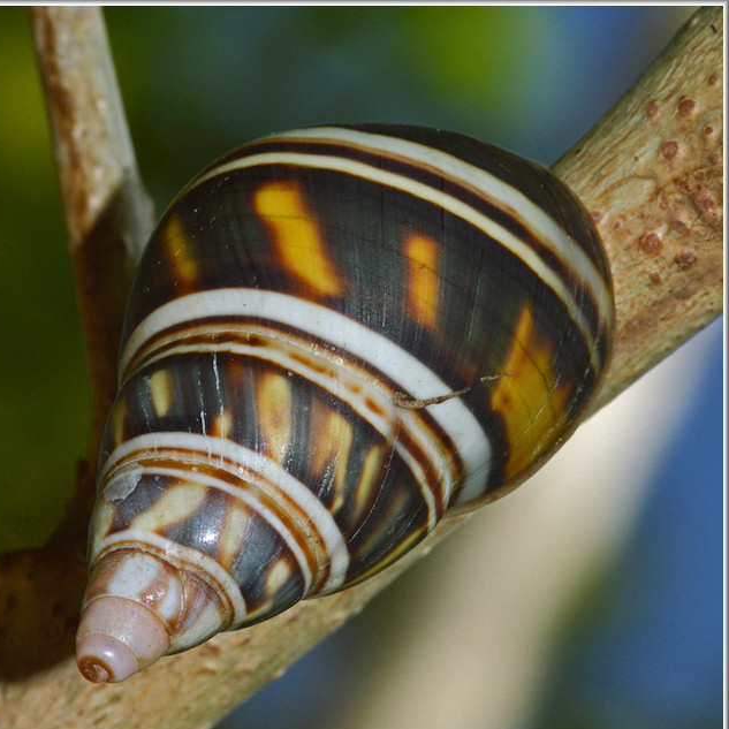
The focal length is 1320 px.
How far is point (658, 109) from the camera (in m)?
0.10
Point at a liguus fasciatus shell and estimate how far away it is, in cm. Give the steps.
Position in the image: (331, 374)
Endpoints: (77, 637), (543, 167)
Size in the image = √((543 − 77)² + (637 − 167)²) = 662 px
True size ≈ 4.3 cm
Depth = focal length × true size / size in the image = 1320 × 4.3 / 662 = 8.6 cm
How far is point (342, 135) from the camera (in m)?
0.09
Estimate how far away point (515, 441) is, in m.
0.09
